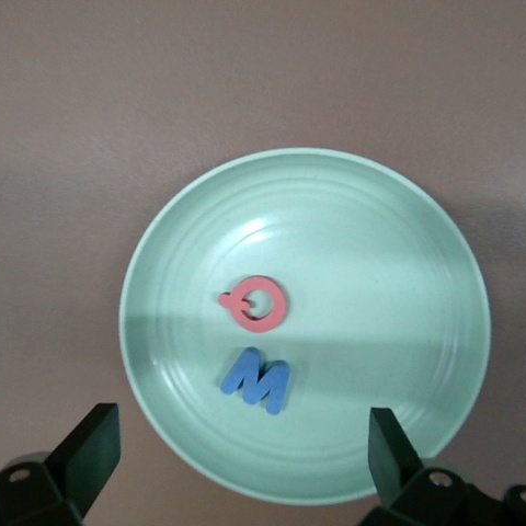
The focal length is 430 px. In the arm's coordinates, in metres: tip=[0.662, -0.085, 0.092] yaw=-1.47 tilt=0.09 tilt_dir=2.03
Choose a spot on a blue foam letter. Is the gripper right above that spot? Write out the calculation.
Blue foam letter: at (272, 386)
Where the gripper would land: (266, 353)
Error right in the image ≈ 0.003 m
Error up in the image ≈ -0.018 m
Image right, in the arm's axes = (cos(yaw), sin(yaw)) = (cos(-1.47), sin(-1.47)) = (0.101, -0.995)
Image up, in the arm's axes = (-sin(yaw), cos(yaw)) = (0.995, 0.101)
Move = error right × image right + error up × image up = 0.003 × (0.101, -0.995) + (-0.018) × (0.995, 0.101) = (-0.018, -0.005) m
New position = tip + move = (0.662, -0.085) + (-0.018, -0.005) = (0.644, -0.090) m
Length of the move = √((-0.018)² + (-0.005)²) = 0.019 m
Lined up (within 0.02 m)? 0.019 < 0.02, so yes
